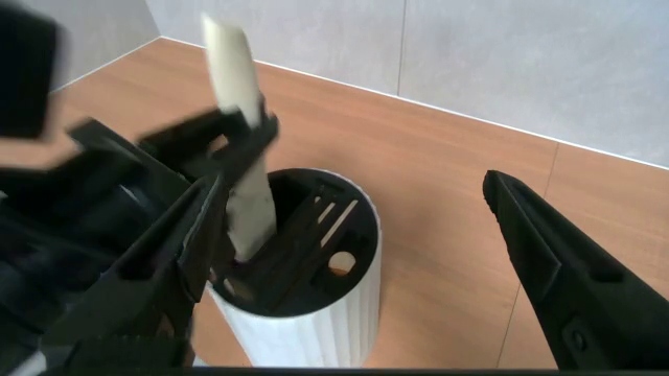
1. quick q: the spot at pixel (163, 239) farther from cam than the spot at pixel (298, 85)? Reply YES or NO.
NO
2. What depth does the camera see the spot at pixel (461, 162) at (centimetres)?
60.7
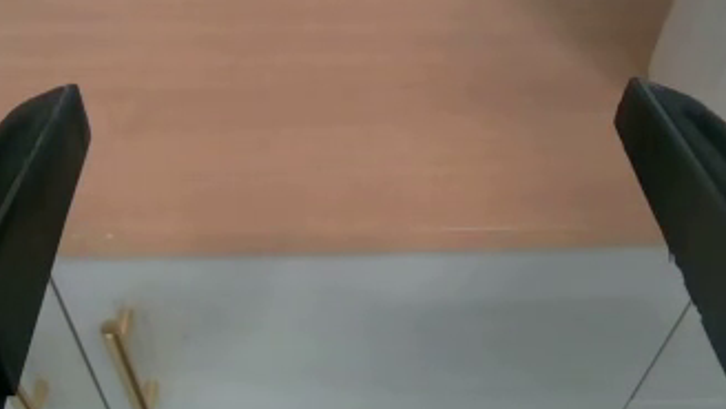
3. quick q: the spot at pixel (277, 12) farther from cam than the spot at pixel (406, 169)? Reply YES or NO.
YES
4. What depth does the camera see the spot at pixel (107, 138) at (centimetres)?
41.4
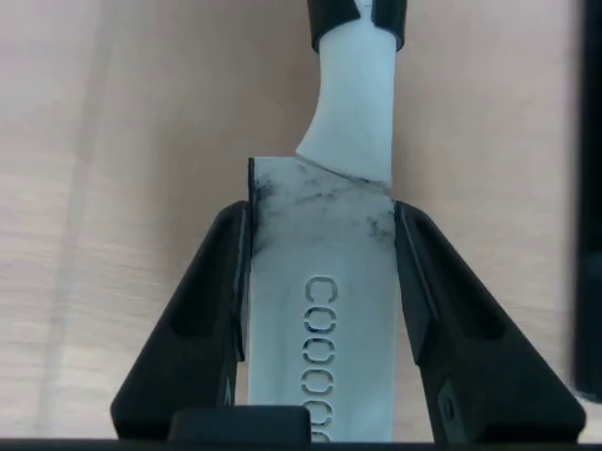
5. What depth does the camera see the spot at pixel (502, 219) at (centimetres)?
17.2
